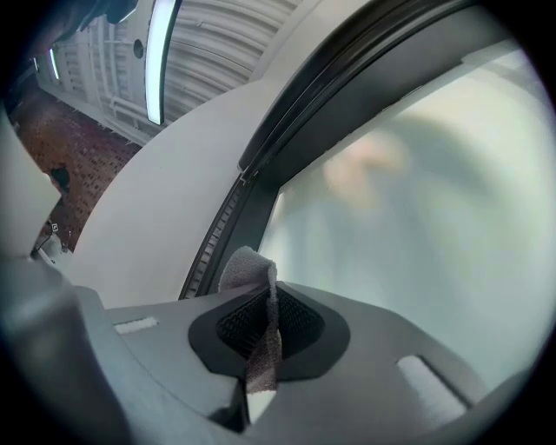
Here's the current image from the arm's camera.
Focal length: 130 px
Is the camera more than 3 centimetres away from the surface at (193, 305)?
yes
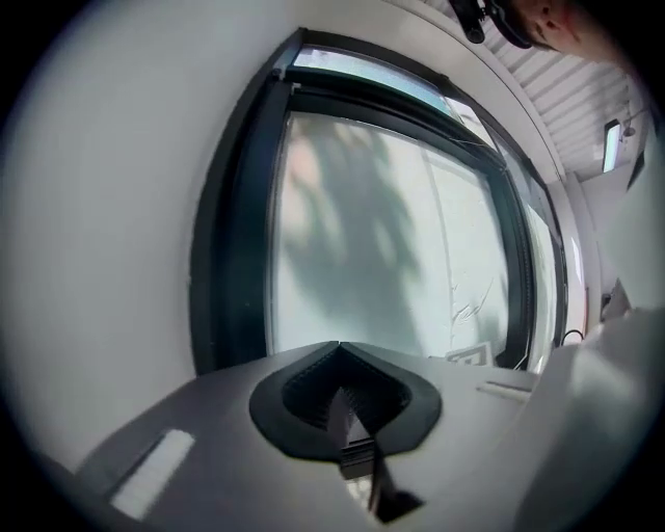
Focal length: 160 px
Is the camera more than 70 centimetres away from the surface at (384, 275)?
no
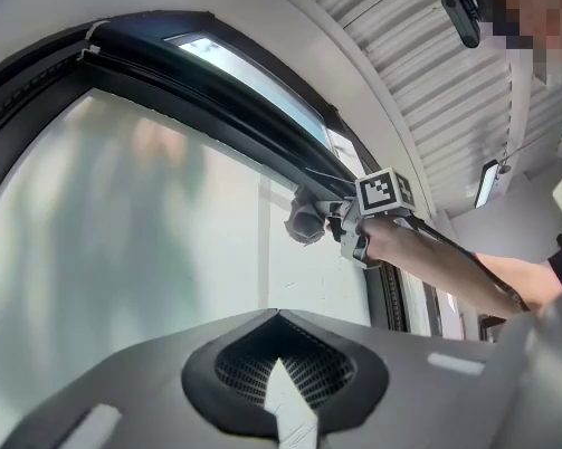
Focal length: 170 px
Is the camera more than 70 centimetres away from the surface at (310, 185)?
no
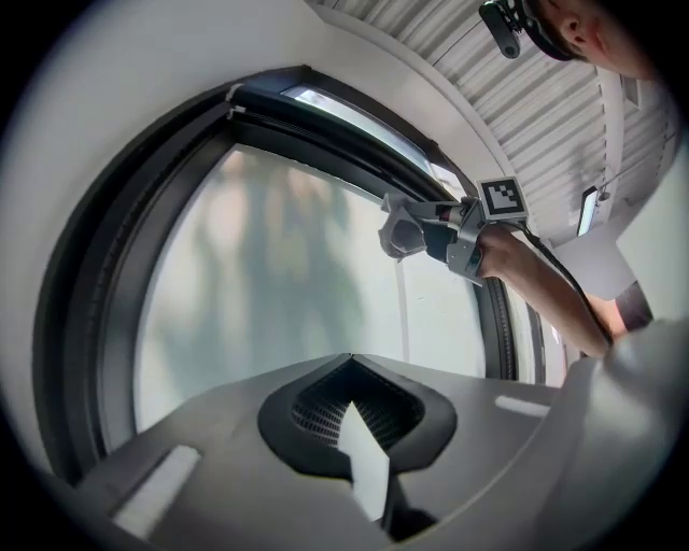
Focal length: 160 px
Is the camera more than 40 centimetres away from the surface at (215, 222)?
no
